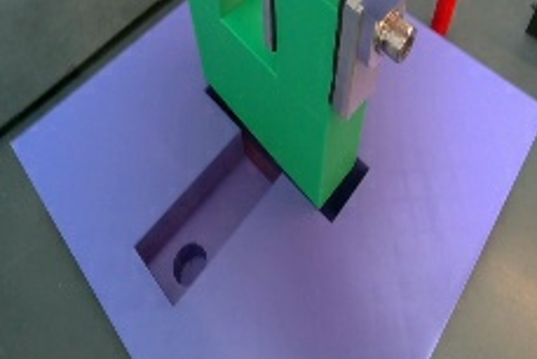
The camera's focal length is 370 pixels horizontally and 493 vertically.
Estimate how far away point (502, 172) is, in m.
0.201
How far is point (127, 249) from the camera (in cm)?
18.5
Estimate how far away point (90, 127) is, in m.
0.221
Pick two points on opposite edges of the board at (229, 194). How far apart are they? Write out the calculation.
Real span ≈ 24.3 cm
Edges: (51, 109), (453, 302)
Span in the image = √((453 - 51)² + (302 - 109)²) = 446 px
